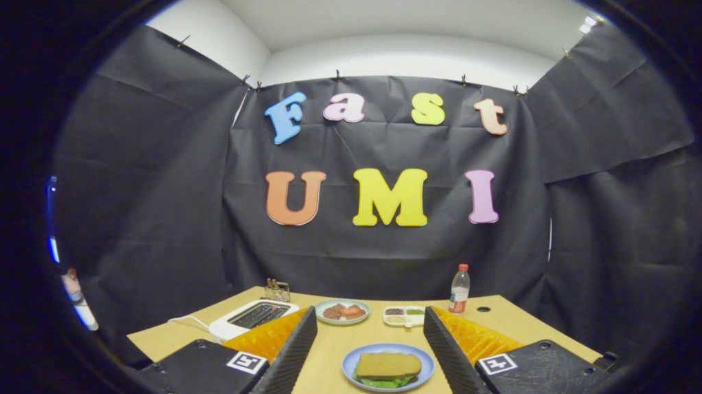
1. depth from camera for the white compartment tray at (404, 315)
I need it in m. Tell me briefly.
The white compartment tray at (404, 315) is at a depth of 0.639 m.
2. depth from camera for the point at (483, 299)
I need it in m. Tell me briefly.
The point at (483, 299) is at a depth of 0.727 m.
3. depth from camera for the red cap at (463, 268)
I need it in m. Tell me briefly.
The red cap at (463, 268) is at a depth of 0.622 m.
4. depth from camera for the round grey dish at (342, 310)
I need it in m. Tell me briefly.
The round grey dish at (342, 310) is at a depth of 0.670 m.
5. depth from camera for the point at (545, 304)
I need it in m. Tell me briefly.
The point at (545, 304) is at a depth of 0.683 m.
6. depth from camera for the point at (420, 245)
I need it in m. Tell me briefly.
The point at (420, 245) is at a depth of 0.979 m.
